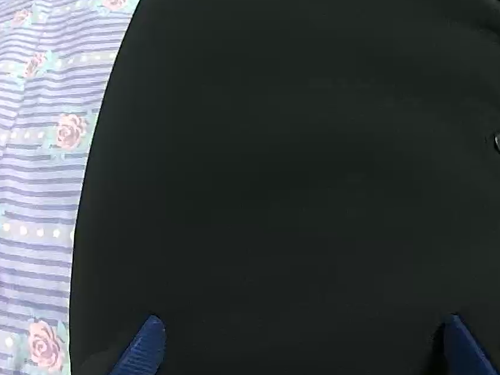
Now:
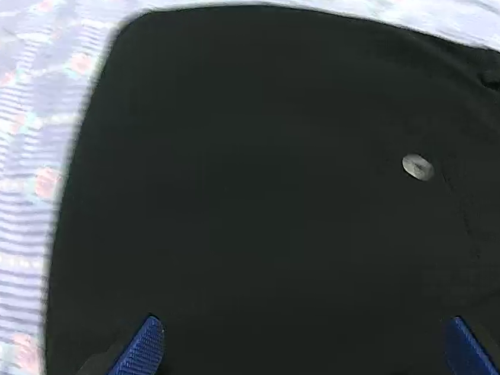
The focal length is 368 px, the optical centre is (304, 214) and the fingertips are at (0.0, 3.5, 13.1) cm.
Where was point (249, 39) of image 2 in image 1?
out of view
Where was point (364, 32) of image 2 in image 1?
out of view
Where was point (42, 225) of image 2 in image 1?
[64, 184]
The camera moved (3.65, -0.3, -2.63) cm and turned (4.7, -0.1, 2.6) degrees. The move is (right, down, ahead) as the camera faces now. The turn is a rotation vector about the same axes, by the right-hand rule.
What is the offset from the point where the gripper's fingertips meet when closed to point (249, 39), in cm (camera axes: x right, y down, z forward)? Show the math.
In image 1: out of view, so can't triangulate
Estimated depth ≈ 21.5 cm
Right of the camera ≈ -3.5 cm
Down from the camera ≈ -11.2 cm
From the fingertips = (right, down, depth) − fingertips = (-3.5, -11.2, 21.5) − (0.0, 3.5, 13.1) = (-3.5, -14.7, 8.4) cm
Would the fingertips close on that exact spot? no
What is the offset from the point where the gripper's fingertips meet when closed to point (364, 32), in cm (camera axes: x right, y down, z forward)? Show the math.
In image 1: out of view, so can't triangulate
Estimated depth ≈ 24.0 cm
Right of the camera ≈ 4.3 cm
Down from the camera ≈ -13.1 cm
From the fingertips = (right, down, depth) − fingertips = (4.3, -13.1, 24.0) − (0.0, 3.5, 13.1) = (4.3, -16.6, 10.9) cm
Would the fingertips close on that exact spot? no
